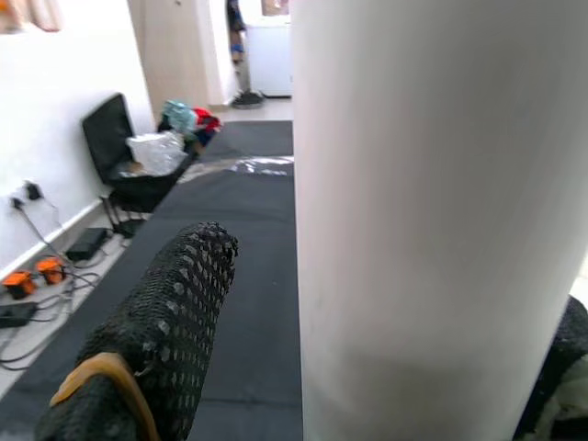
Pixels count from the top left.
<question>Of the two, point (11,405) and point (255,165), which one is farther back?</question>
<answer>point (255,165)</answer>
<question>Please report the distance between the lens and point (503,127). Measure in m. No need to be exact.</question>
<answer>0.05</answer>
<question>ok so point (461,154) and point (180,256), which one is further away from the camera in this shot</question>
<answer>point (180,256)</answer>
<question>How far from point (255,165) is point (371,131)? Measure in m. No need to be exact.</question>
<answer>0.44</answer>
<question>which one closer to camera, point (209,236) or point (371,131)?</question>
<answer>point (371,131)</answer>
